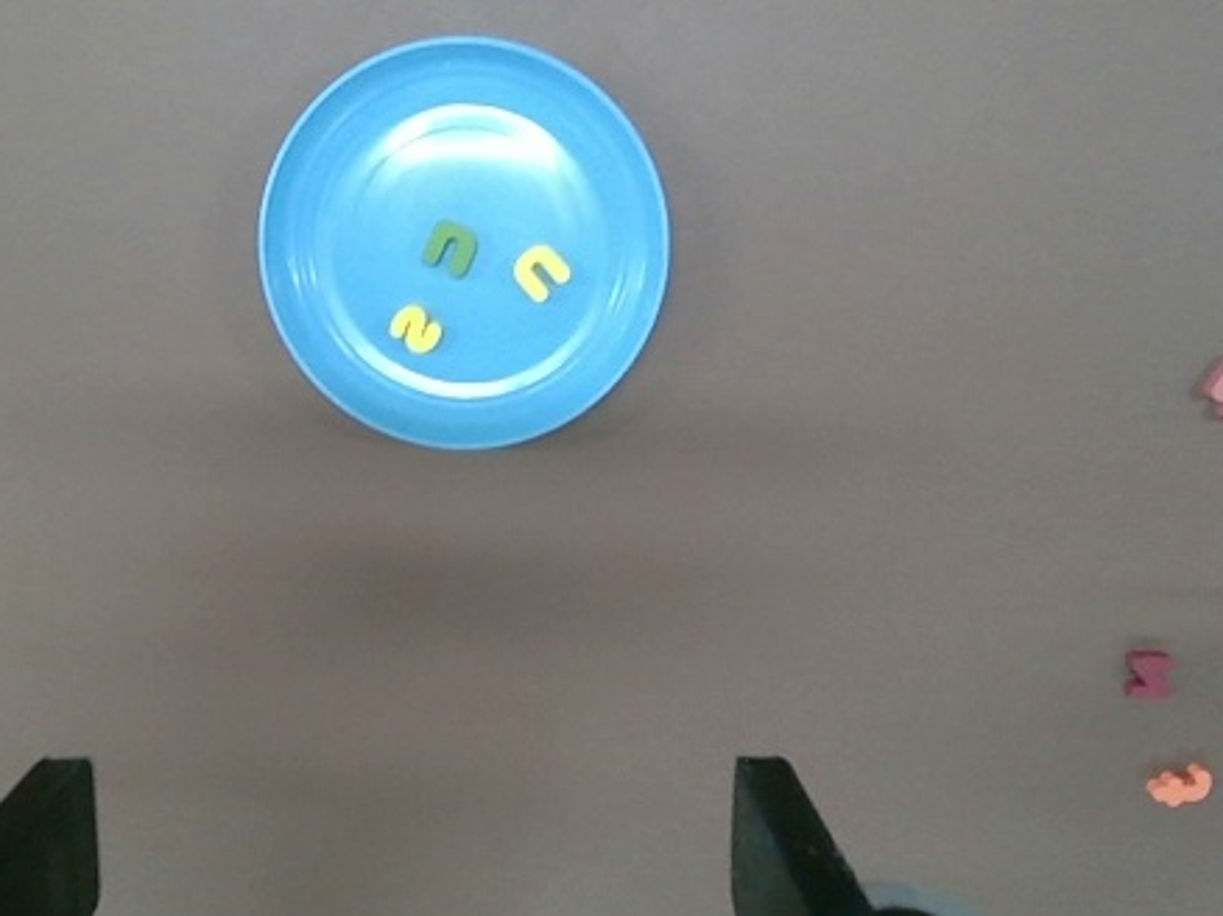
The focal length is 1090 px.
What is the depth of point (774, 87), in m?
0.529
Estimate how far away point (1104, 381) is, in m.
0.551
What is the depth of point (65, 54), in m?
0.532
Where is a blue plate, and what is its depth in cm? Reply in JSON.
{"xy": [462, 213], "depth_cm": 53.5}
